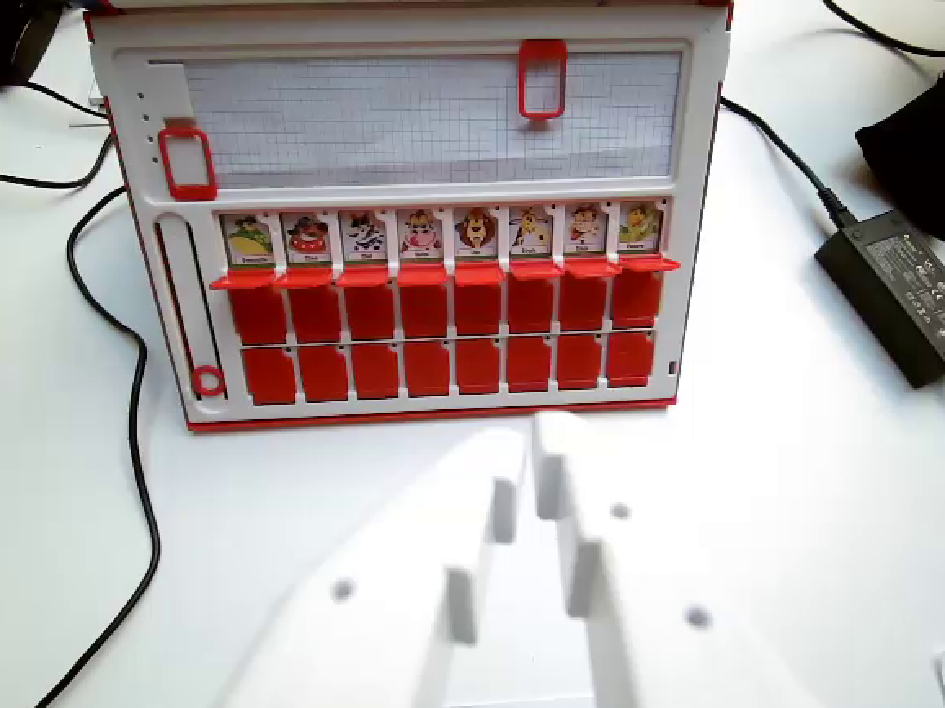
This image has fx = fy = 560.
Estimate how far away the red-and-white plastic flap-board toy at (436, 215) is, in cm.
29.9
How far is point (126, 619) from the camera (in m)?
0.305
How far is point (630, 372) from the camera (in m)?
0.349
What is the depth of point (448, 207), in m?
0.306
